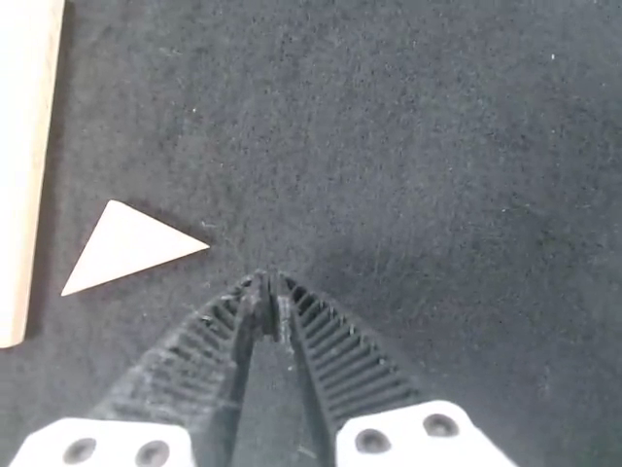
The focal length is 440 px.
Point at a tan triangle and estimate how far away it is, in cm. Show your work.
Pixel: (127, 248)
Endpoints: (112, 201), (135, 272)
Size in the image = sqrt((135 - 112)^2 + (272 - 201)^2) = 75 px
Physical size: about 2.5 cm
Distance from the camera = focal length * physical size / size in the image = 440 * 2.5 / 75 = 14.7 cm
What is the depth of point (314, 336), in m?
0.105
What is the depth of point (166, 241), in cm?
14.9
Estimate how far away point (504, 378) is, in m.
0.165
